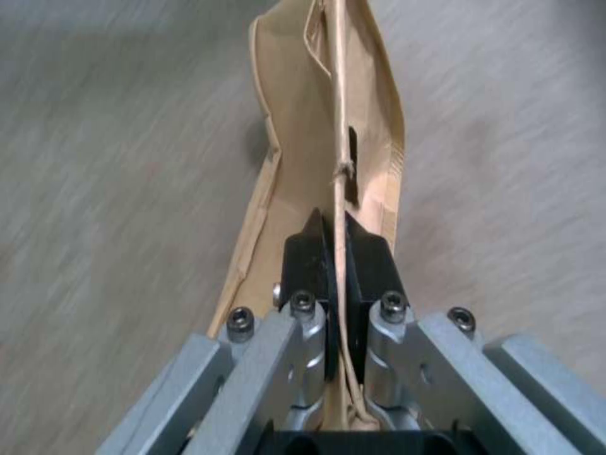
### What distance is the surface at (x=447, y=153) from the camera at?
That's 21.1 cm.

### Find the real distance, not the image one, between the surface at (x=447, y=153) and the surface at (x=419, y=188).
The distance is about 2.8 cm.

### the depth at the surface at (x=513, y=204)?
About 20.0 cm from the camera.

### Estimate how far the surface at (x=513, y=204) lies from the surface at (x=415, y=72) in the physical scene.
10.2 cm or so.

### What depth does the camera see the surface at (x=419, y=188) at?
The camera is 20.9 cm from the surface at (x=419, y=188).

### What's the range from the camera to the surface at (x=528, y=172)?
Around 21.0 cm.

